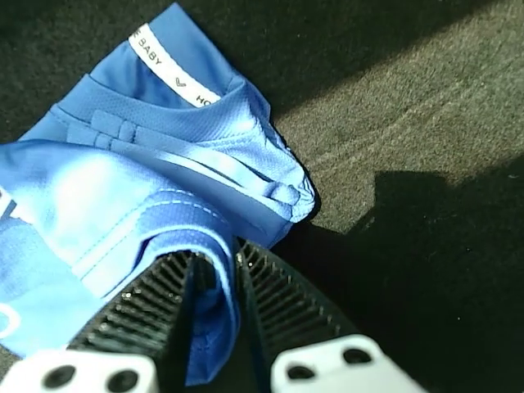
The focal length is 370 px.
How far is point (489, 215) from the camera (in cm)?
18.7
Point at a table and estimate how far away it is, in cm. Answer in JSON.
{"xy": [425, 123], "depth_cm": 17.4}
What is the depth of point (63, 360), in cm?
7.3
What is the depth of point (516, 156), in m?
0.178
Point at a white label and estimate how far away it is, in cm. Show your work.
Location: (168, 70)
Endpoints: (135, 32), (207, 105)
Apparent size = sqrt((207 - 135)**2 + (105 - 32)**2) = 103 px
Actual size ~ 4.6 cm
Depth = focal length * actual size / apparent size = 370 * 4.6 / 103 = 16.5 cm
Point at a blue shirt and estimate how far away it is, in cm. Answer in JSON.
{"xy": [148, 187], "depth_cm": 14.3}
